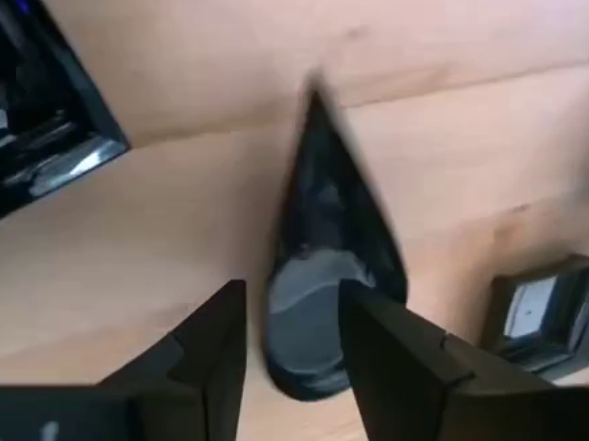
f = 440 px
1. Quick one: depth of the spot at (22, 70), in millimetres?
roughly 74 millimetres
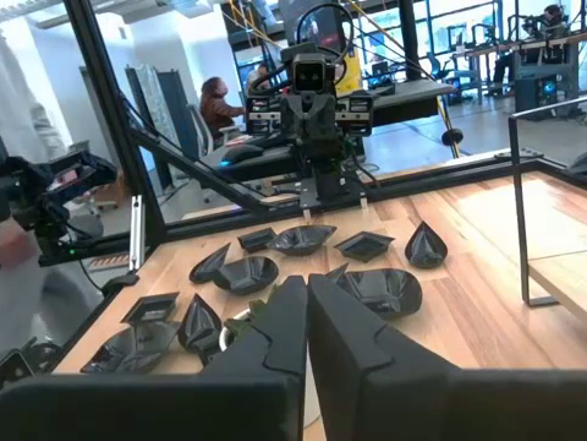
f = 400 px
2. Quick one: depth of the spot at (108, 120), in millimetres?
roughly 713 millimetres
